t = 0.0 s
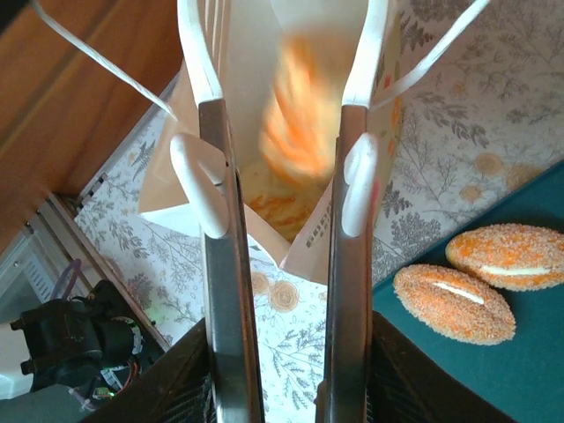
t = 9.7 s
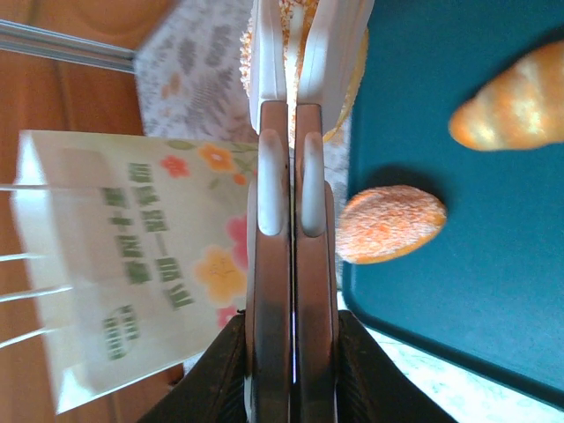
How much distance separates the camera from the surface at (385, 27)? approx. 31.9 centimeters
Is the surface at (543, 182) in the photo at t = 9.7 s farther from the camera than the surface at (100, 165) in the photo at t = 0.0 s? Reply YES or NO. NO
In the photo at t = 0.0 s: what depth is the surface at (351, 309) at approx. 7.7 centimeters
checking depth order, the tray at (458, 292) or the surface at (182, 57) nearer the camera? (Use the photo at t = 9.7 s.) the tray at (458, 292)
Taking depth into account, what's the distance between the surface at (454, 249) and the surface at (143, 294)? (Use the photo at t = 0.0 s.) approx. 41.8 centimeters
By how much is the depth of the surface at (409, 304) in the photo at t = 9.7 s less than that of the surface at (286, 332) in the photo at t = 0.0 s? 8.7 centimeters
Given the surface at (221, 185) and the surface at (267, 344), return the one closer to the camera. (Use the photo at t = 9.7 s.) the surface at (267, 344)
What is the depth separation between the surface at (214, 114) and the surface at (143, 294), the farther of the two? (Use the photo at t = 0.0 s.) approx. 40.9 centimeters
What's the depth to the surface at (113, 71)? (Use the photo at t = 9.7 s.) approx. 75.8 centimeters
